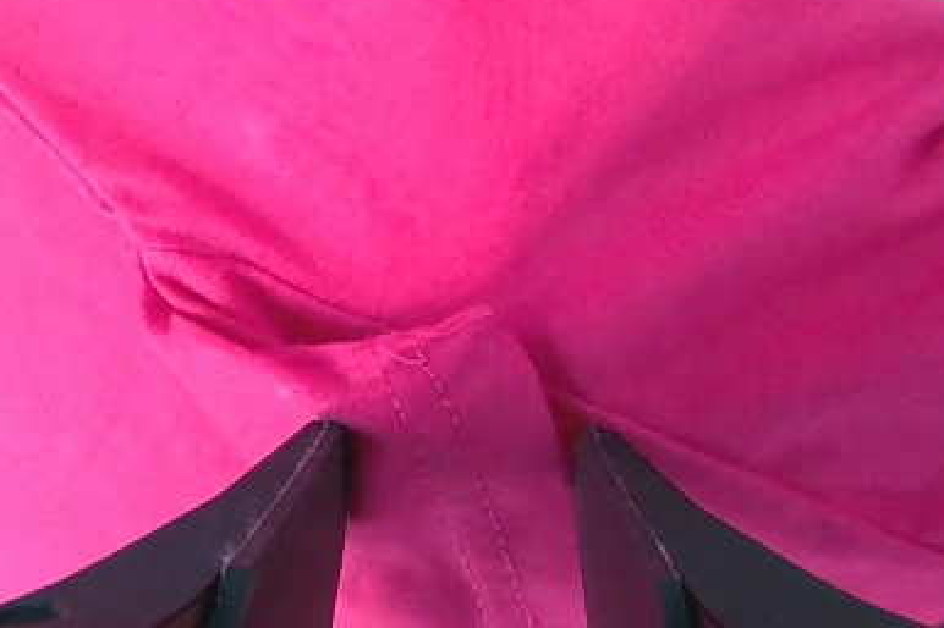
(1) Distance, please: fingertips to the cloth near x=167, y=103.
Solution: 0.079 m.
